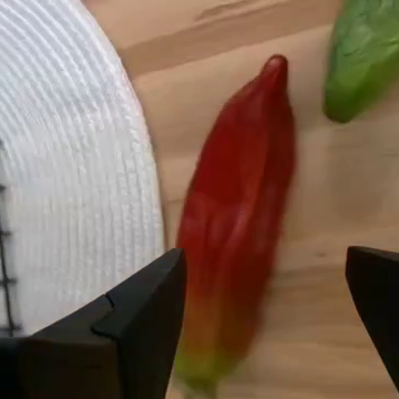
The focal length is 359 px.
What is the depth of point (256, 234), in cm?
14.7
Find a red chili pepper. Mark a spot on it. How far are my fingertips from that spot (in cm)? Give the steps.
Where the fingertips would meet: at (269, 260), depth ≈ 10.9 cm
Red chili pepper: at (234, 222), depth ≈ 14.3 cm
Ahead = object depth - fingertip depth = 14.3 - 10.9 = 3.4 cm
Right of the fingertips ≈ -1.1 cm
Down from the fingertips ≈ -0.9 cm
Distance = sqrt(ahead^2 + right^2 + down^2) = sqrt(3.4^2 + (-1.1)^2 + (-0.9)^2) = 3.7 cm
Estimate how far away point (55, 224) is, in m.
0.200
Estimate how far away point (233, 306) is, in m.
0.148
